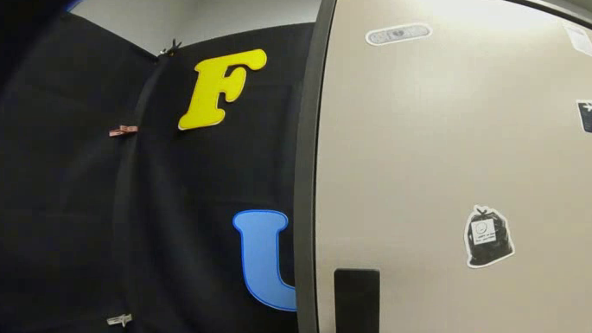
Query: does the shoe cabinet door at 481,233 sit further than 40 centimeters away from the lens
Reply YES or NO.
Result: NO.
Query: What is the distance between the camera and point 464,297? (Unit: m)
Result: 0.157 meters.
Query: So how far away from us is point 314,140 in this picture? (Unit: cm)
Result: 22.0 centimeters.
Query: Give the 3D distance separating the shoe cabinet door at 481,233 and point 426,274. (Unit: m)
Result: 0.055 meters.
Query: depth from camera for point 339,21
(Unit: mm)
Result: 250 millimeters.
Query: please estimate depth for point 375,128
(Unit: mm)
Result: 209 millimeters.
